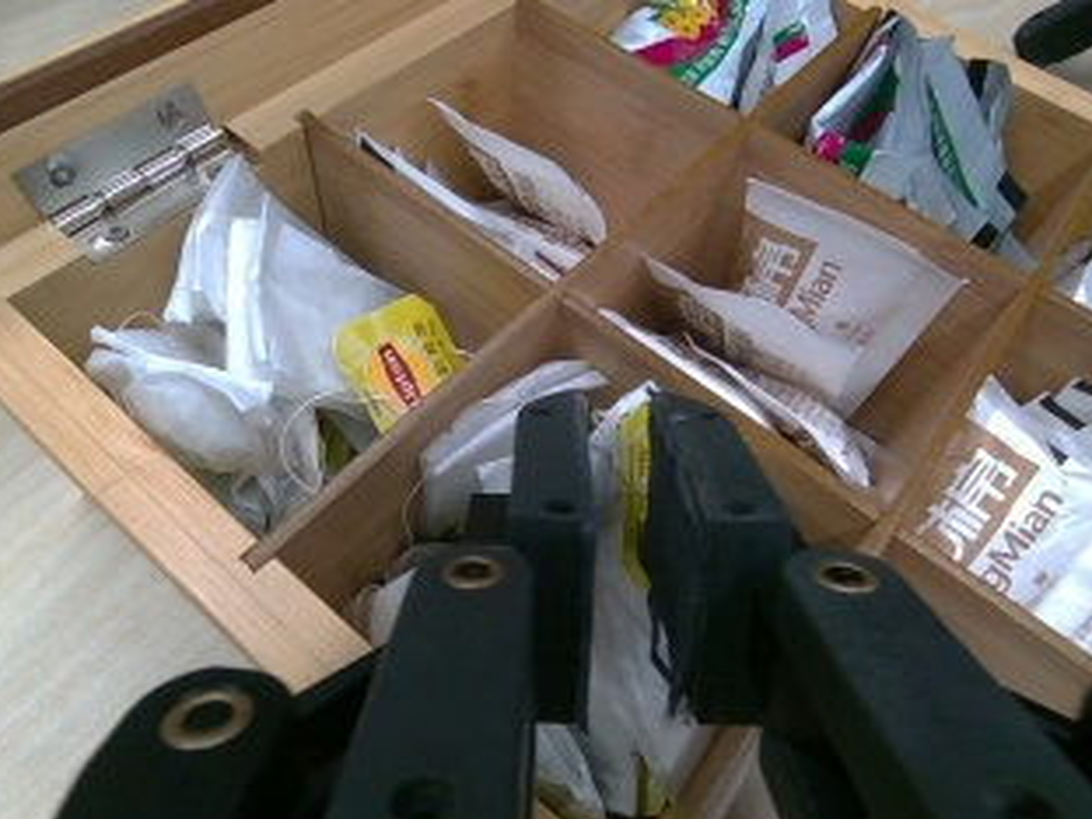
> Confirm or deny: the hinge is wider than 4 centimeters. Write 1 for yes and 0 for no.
0
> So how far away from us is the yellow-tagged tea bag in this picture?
Approximately 14.9 centimeters
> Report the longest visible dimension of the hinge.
Approximately 3.6 centimeters
